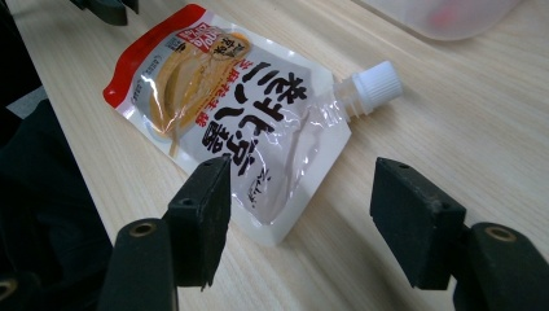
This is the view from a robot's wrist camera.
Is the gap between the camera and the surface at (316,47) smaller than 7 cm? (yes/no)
no
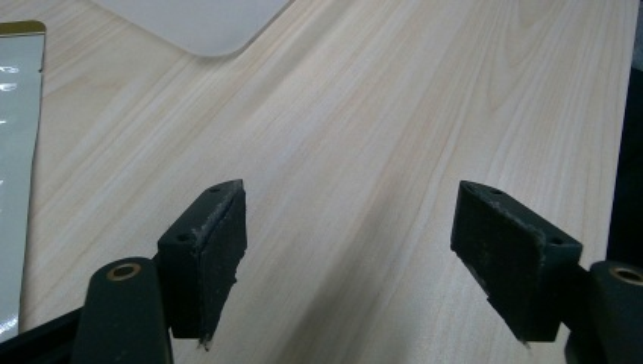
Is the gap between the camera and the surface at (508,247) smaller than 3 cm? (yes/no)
no
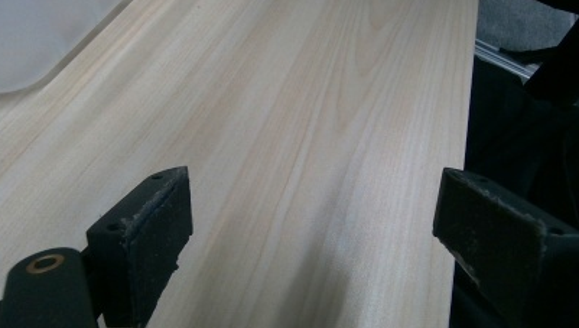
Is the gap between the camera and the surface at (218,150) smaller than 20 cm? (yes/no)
yes
